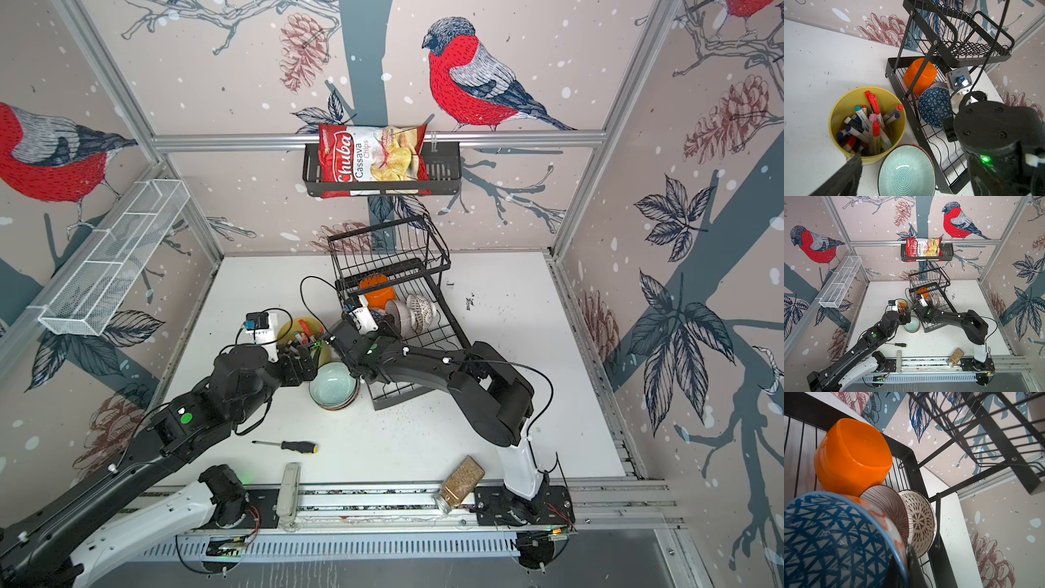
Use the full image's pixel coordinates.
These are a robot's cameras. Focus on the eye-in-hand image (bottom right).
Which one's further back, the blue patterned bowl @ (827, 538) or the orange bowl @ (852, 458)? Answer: orange bowl
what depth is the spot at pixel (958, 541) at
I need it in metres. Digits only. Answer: 0.464
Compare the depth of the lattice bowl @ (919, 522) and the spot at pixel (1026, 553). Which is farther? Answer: spot at pixel (1026, 553)
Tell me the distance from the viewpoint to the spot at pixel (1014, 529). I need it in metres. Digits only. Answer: 0.517
